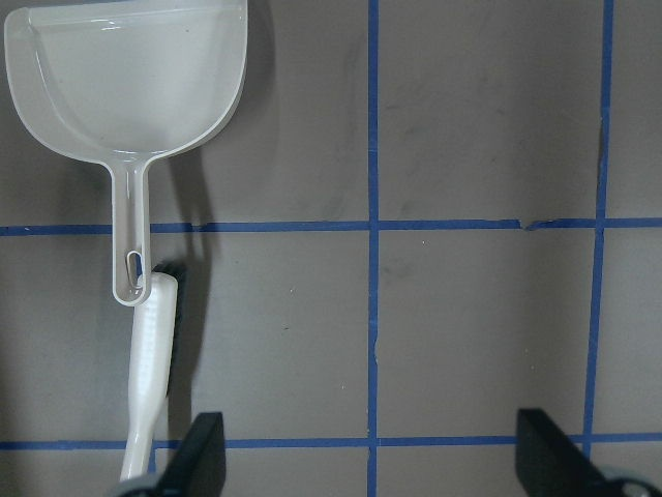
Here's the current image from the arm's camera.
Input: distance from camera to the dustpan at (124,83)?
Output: 0.478 m
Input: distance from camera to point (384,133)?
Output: 0.488 m
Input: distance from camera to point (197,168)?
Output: 0.492 m
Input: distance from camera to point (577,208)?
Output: 0.497 m
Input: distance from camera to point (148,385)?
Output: 0.455 m
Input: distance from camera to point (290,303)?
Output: 0.507 m
